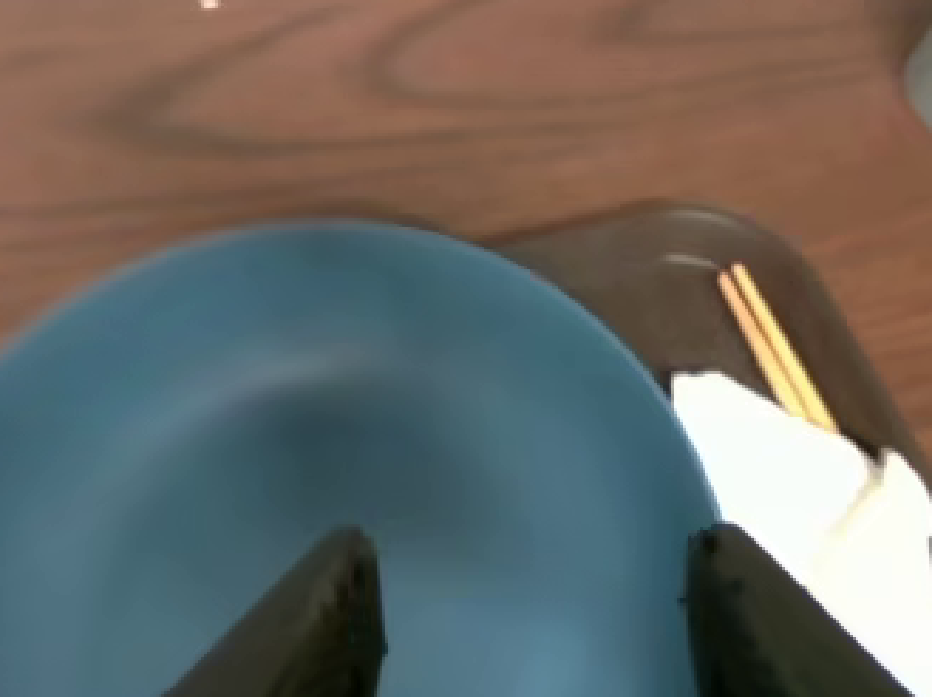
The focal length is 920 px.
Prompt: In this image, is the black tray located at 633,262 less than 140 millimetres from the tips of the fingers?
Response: Nope

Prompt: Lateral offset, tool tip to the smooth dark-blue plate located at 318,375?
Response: Left: 62 millimetres

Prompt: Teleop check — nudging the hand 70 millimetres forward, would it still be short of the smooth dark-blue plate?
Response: Yep

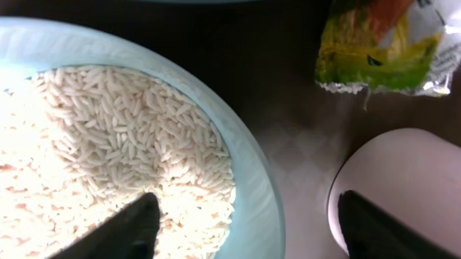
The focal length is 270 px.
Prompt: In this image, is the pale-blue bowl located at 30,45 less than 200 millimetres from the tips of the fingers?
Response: Yep

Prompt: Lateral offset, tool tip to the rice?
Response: Left: 50 millimetres

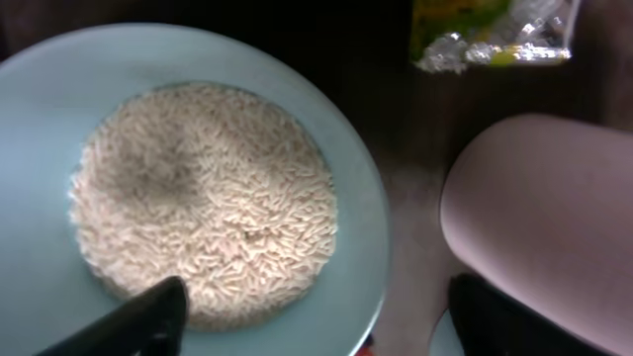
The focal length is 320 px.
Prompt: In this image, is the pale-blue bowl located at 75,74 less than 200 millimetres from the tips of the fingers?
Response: Yep

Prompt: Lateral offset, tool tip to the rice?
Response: Left: 40 millimetres

